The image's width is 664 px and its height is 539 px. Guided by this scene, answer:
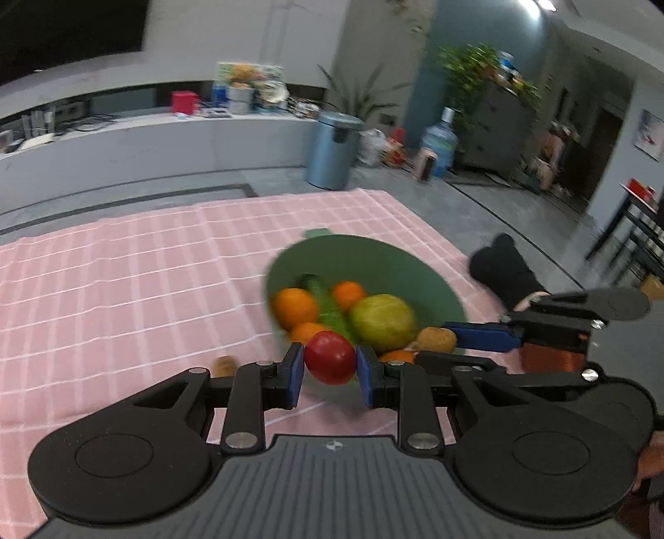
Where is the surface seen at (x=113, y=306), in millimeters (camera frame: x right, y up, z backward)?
(-251, -32, -288)

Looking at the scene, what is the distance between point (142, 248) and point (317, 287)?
10.28 inches

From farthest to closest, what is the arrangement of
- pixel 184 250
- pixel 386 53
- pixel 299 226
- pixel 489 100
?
pixel 489 100, pixel 386 53, pixel 299 226, pixel 184 250

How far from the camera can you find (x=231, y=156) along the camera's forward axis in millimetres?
1546

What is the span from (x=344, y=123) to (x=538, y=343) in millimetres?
1469

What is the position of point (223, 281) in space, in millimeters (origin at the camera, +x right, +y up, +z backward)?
(-134, -4, -362)

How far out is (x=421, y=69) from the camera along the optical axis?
6.448ft

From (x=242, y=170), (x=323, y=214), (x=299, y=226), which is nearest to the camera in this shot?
(x=299, y=226)

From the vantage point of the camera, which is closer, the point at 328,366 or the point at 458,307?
the point at 328,366

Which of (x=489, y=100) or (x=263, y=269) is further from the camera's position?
(x=489, y=100)

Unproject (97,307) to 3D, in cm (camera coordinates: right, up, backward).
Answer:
(-27.2, -3.4, -27.9)

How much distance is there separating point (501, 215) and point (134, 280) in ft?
7.687

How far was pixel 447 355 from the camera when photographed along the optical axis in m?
0.164

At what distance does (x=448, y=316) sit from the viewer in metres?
0.307

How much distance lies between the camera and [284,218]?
50.6 cm

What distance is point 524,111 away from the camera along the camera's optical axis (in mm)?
2411

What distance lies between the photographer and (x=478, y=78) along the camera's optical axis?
1969 millimetres

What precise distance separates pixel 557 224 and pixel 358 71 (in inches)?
90.18

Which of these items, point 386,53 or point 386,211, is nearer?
point 386,211

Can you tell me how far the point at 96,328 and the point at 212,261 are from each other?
0.580 feet

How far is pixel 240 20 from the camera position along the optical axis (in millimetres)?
1211

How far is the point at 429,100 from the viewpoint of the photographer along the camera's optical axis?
2.206m

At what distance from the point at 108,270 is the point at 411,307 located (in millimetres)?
388
